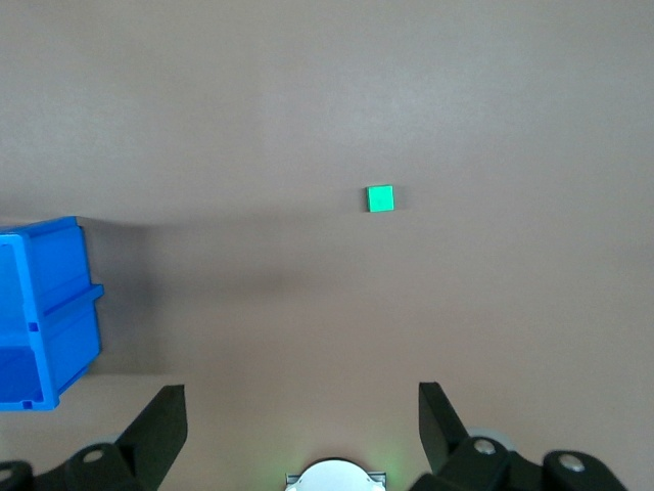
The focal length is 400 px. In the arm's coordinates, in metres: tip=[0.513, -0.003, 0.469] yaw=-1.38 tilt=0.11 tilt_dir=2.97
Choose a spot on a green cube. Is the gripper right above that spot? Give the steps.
Green cube: pixel (380, 194)
Spot straight below the gripper: (330, 220)
Gap right in the image ~ 0.074 m
Gap up in the image ~ 0.042 m
Image right, in the arm's axes = (cos(yaw), sin(yaw)) = (cos(-1.38), sin(-1.38)) = (0.190, -0.982)
Image up, in the arm's axes = (-sin(yaw), cos(yaw)) = (0.982, 0.190)
Move = gap right * image right + gap up * image up = 0.074 * (0.190, -0.982) + 0.042 * (0.982, 0.190) = (0.055, -0.065) m
Target = tip + move = (0.513, -0.003) + (0.055, -0.065) = (0.568, -0.068) m
Length of the move = sqrt(0.055**2 + (-0.065)**2) = 0.085 m
Lined up (within 0.02 m)? 0.085 >= 0.02, so no
